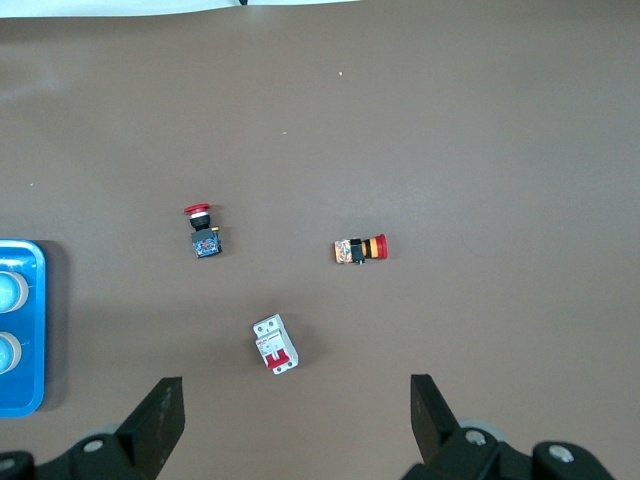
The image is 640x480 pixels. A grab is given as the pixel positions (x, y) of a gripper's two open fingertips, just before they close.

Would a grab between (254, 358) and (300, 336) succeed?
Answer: Yes

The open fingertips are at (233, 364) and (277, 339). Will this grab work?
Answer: No

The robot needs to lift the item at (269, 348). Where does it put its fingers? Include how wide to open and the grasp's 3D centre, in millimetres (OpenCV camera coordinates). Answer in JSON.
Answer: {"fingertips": [[258, 353], [293, 336]], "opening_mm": 57, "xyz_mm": [-67, 149, 559]}

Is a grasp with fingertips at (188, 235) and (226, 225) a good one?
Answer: Yes

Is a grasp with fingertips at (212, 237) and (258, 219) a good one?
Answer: No

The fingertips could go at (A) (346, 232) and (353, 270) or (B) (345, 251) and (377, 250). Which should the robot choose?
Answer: A

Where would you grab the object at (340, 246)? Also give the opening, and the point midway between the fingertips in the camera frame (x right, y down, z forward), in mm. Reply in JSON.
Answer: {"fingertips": [[357, 233], [362, 268]], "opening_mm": 55, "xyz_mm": [58, 14, 592]}

